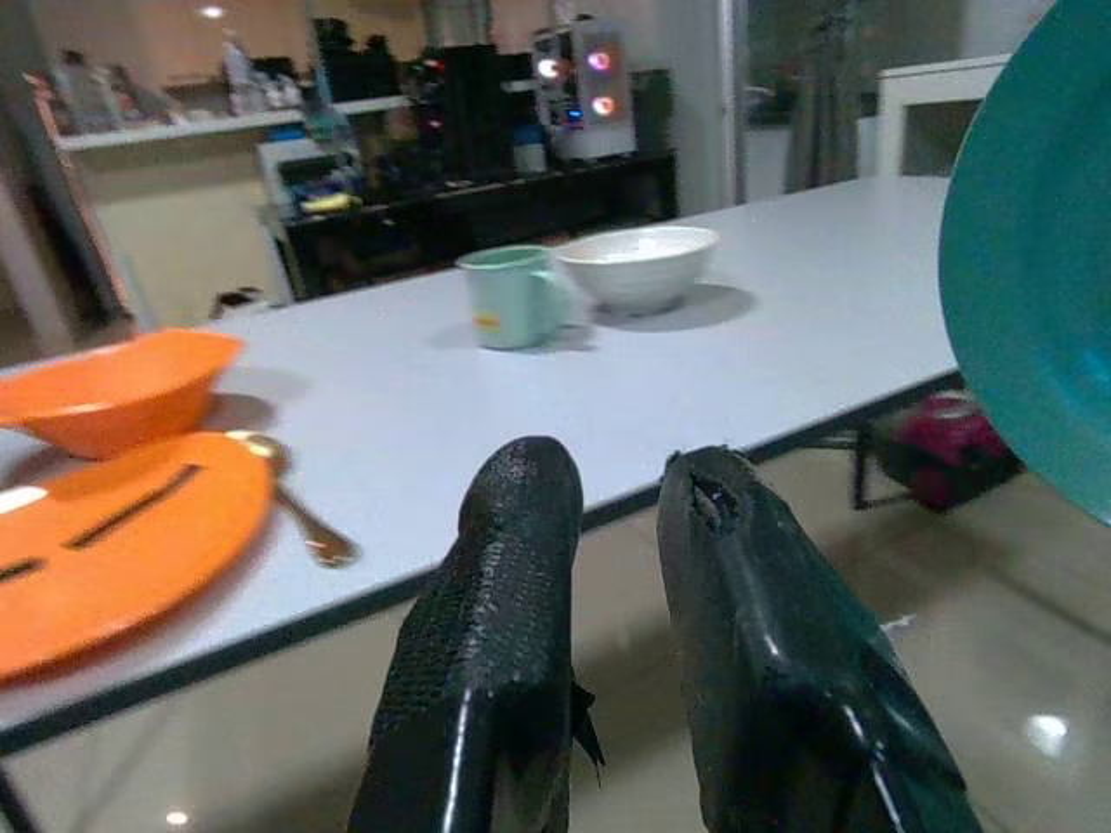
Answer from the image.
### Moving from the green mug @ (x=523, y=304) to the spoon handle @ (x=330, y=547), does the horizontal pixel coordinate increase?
no

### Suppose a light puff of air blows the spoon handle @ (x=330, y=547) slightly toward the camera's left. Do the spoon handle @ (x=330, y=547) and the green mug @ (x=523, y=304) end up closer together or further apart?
further apart

